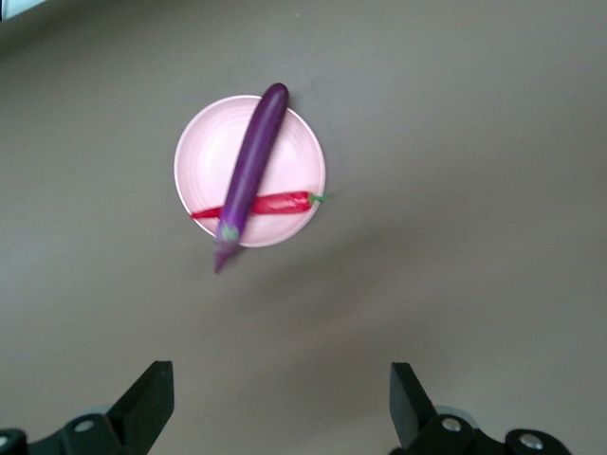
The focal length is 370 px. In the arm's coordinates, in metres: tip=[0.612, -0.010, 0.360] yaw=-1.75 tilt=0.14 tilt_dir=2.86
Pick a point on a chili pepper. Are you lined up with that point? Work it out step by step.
Chili pepper: at (298, 201)
Going straight down, the gripper lands at: (302, 220)
Gap right in the picture ≈ -0.005 m
Gap up in the picture ≈ 0.026 m
Picture right, in the arm's axes = (cos(yaw), sin(yaw)) = (cos(-1.75), sin(-1.75)) = (-0.178, -0.984)
Picture up, in the arm's axes = (-sin(yaw), cos(yaw)) = (0.984, -0.178)
Move = gap right · picture right + gap up · picture up = -0.005 · (-0.178, -0.984) + 0.026 · (0.984, -0.178) = (0.026, 0.000) m
New position = tip + move = (0.612, -0.010) + (0.026, 0.000) = (0.638, -0.010) m
Length of the move = √(0.026² + 0.000²) = 0.026 m
Lined up (within 0.02 m)? 0.026 ≥ 0.02, so no
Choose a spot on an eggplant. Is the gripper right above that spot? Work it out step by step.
Eggplant: at (268, 114)
Going straight down, the gripper lands at: (302, 220)
Gap right in the picture ≈ -0.037 m
Gap up in the picture ≈ 0.139 m
Picture right, in the arm's axes = (cos(yaw), sin(yaw)) = (cos(-1.75), sin(-1.75)) = (-0.178, -0.984)
Picture up, in the arm's axes = (-sin(yaw), cos(yaw)) = (0.984, -0.178)
Move = gap right · picture right + gap up · picture up = -0.037 · (-0.178, -0.984) + 0.139 · (0.984, -0.178) = (0.143, 0.012) m
New position = tip + move = (0.612, -0.010) + (0.143, 0.012) = (0.755, 0.002) m
Length of the move = √(0.143² + 0.012²) = 0.144 m
Lined up (within 0.02 m)? 0.144 ≥ 0.02, so no
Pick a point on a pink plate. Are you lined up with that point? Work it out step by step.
Pink plate: at (211, 137)
Going straight down, the gripper lands at: (302, 220)
Gap right in the picture ≈ -0.117 m
Gap up in the picture ≈ 0.113 m
Picture right, in the arm's axes = (cos(yaw), sin(yaw)) = (cos(-1.75), sin(-1.75)) = (-0.178, -0.984)
Picture up, in the arm's axes = (-sin(yaw), cos(yaw)) = (0.984, -0.178)
Move = gap right · picture right + gap up · picture up = -0.117 · (-0.178, -0.984) + 0.113 · (0.984, -0.178) = (0.132, 0.095) m
New position = tip + move = (0.612, -0.010) + (0.132, 0.095) = (0.744, 0.085) m
Length of the move = √(0.132² + 0.095²) = 0.163 m
Lined up (within 0.02 m)? 0.163 ≥ 0.02, so no
